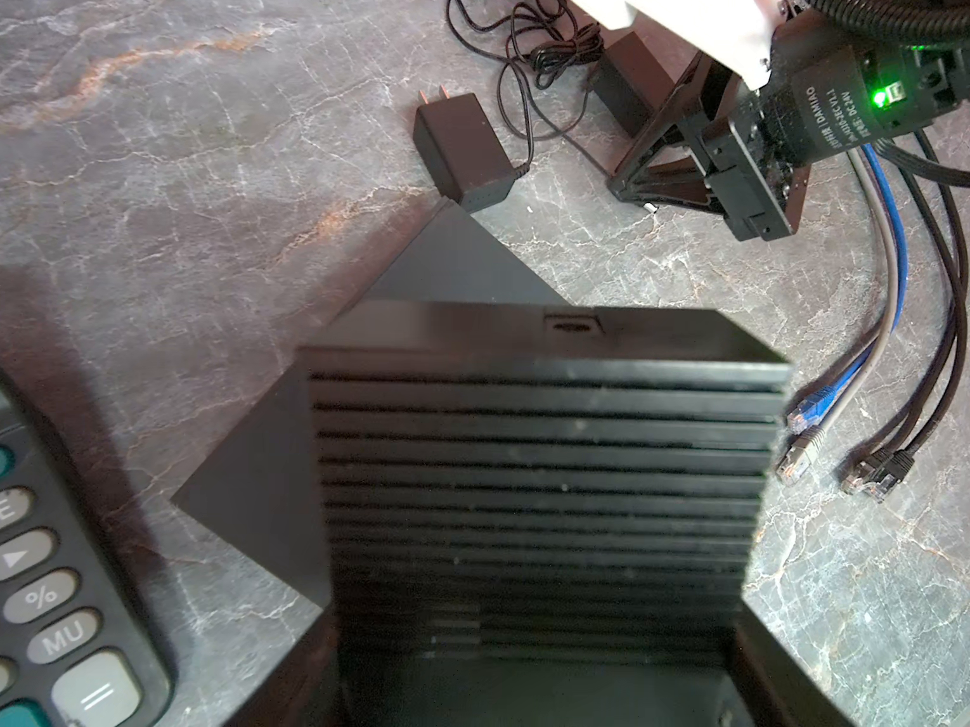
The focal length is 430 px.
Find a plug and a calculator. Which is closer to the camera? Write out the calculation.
Plug: pixel (458, 144), depth ~ 21.9 cm
Calculator: pixel (40, 651), depth ~ 13.4 cm
Compare the depths: 13.4 < 21.9
Answer: calculator
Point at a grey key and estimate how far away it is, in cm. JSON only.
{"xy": [95, 693], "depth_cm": 13.8}
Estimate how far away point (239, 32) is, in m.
0.22
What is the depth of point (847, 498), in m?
0.29
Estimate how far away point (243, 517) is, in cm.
15.4
